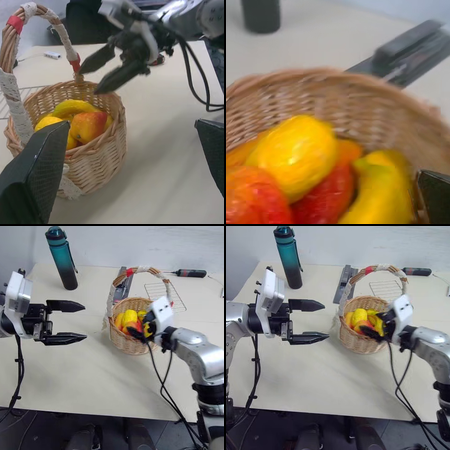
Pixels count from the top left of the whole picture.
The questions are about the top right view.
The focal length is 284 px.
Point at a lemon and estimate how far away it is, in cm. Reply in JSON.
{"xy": [293, 151], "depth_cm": 18.6}
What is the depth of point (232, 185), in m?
0.161
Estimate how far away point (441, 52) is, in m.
0.463
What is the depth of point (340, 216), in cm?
18.2
